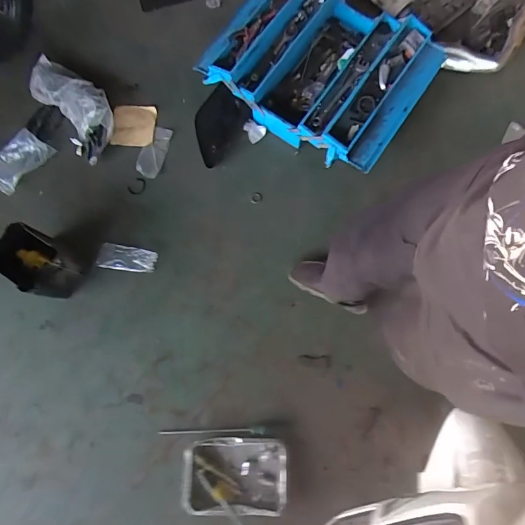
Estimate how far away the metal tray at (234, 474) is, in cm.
112.9
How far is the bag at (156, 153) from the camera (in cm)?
133.2
